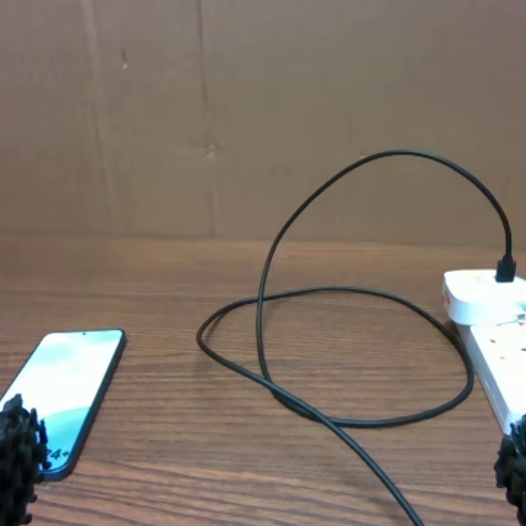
axial distance tip to the phone ... 22.7 cm
the phone side relative to gripper (left/right) ... left
